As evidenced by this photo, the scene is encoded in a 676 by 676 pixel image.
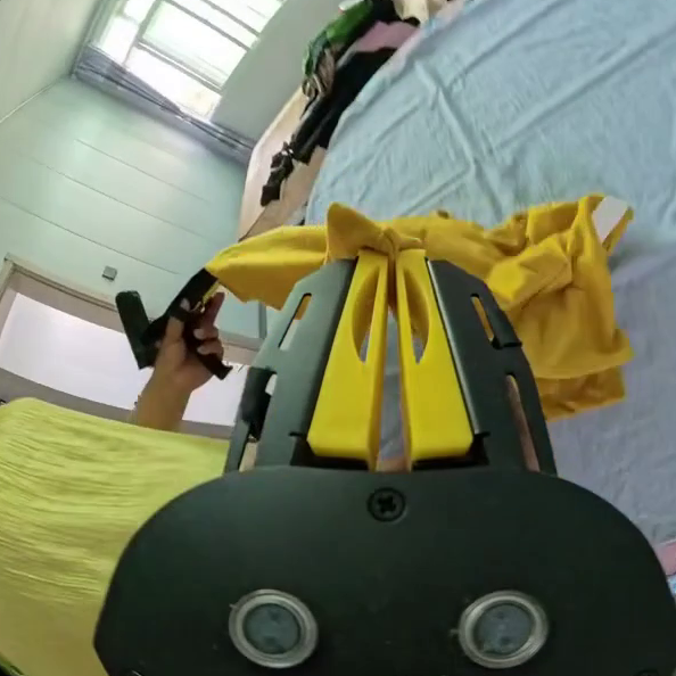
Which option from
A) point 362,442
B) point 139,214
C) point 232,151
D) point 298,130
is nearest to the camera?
point 362,442

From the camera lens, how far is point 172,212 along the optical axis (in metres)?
2.671

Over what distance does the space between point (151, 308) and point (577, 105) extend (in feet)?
8.820

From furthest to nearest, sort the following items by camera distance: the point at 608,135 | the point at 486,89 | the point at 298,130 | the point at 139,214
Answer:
1. the point at 139,214
2. the point at 298,130
3. the point at 486,89
4. the point at 608,135

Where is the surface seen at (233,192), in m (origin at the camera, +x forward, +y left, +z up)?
(3.275, 1.230, 1.564)

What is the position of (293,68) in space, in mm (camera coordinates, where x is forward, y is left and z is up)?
(2488, 589, 2670)

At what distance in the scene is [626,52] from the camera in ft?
0.685

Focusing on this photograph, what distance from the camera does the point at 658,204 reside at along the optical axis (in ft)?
0.695

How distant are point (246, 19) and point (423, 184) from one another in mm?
3576

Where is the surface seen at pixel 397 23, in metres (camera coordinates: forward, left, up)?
(1.068, -0.236, 1.572)

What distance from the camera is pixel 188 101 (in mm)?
2841

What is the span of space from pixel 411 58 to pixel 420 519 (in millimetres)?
981

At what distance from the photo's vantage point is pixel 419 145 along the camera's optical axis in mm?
554

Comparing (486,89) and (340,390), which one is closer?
(340,390)

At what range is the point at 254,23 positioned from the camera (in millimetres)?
2218

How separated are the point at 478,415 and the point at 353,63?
188.6 cm

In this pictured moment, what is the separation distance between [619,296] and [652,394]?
11.3cm

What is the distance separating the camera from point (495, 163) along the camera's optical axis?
0.402 m

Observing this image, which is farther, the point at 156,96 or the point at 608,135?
the point at 156,96

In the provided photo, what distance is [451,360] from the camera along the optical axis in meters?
0.076

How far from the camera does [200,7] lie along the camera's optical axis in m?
1.979

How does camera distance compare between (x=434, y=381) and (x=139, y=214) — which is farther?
(x=139, y=214)

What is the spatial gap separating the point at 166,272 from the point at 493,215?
2.670 meters
